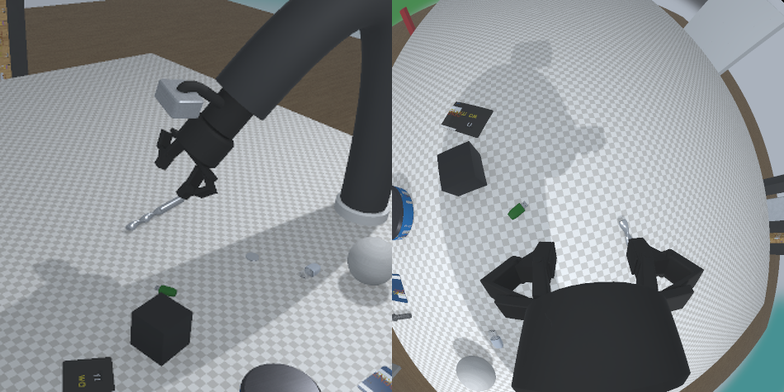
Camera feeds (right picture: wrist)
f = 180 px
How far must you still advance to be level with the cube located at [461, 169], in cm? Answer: Close to 8.0 centimeters.
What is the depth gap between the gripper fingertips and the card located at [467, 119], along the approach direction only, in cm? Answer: Still 16.9 centimeters.
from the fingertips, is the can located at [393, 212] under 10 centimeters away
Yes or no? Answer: No
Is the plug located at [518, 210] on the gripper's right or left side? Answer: Left.
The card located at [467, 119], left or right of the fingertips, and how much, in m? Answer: 0.190 meters left, roughly.
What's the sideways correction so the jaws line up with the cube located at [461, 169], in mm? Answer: Something like 148 millimeters left.
